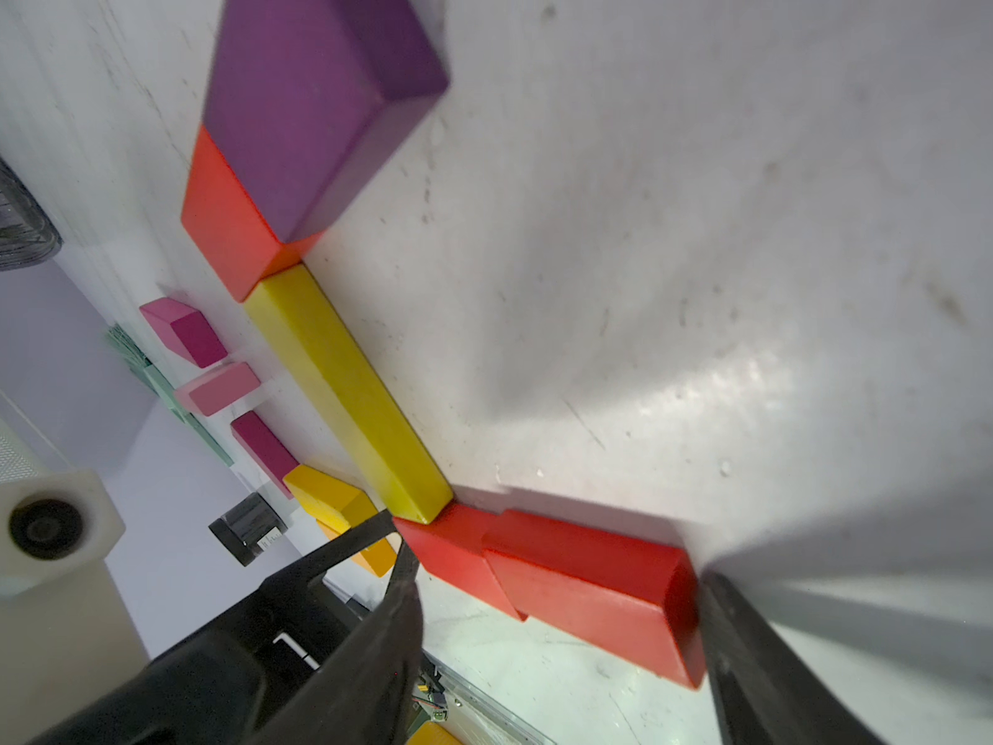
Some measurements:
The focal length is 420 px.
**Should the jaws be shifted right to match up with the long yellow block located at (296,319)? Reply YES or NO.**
NO

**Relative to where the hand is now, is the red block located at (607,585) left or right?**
right

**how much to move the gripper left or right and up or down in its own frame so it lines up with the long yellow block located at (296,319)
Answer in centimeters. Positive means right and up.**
-7.9, 4.3

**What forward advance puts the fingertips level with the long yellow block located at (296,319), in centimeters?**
5.5

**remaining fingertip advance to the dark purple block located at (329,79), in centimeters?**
1.0

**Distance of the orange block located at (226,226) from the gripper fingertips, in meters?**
0.125

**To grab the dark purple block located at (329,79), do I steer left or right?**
left

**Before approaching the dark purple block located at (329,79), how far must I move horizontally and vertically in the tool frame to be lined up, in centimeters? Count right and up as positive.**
-3.4, 9.6

